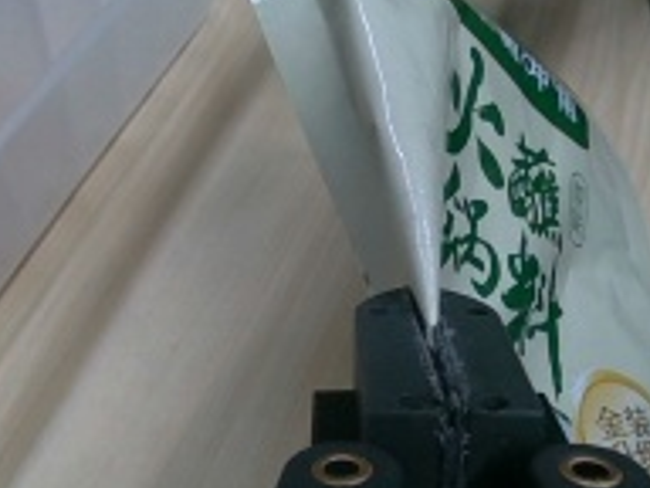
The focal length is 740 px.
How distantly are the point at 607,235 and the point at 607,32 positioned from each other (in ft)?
0.536

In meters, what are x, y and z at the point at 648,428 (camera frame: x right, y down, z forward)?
(0.063, 0.036, 0.138)

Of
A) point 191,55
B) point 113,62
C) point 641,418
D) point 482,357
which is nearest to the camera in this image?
point 482,357

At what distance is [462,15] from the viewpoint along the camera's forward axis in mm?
142

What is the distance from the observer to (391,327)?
97 mm

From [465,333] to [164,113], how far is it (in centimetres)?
17.2

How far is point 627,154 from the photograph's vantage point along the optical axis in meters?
0.256

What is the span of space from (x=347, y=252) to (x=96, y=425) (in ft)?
0.275

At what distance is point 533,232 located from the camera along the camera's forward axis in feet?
0.473

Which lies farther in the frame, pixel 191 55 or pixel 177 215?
pixel 191 55

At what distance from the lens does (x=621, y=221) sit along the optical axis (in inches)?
7.06

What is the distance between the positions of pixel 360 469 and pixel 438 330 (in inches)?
1.24

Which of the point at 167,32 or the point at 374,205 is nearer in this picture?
the point at 374,205

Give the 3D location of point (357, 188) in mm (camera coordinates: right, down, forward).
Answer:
(5, -9, 116)

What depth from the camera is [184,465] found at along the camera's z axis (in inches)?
6.69

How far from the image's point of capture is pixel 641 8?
31.5cm

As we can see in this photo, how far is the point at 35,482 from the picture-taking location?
0.539 feet

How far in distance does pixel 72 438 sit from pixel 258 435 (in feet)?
0.142

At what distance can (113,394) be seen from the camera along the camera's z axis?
17.9 cm

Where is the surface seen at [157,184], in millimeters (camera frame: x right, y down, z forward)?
(-50, -17, 224)

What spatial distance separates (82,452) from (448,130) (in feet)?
0.368

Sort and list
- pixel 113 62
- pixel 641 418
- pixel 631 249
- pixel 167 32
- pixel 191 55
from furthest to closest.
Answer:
pixel 191 55, pixel 167 32, pixel 113 62, pixel 631 249, pixel 641 418

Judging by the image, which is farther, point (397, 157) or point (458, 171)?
point (458, 171)
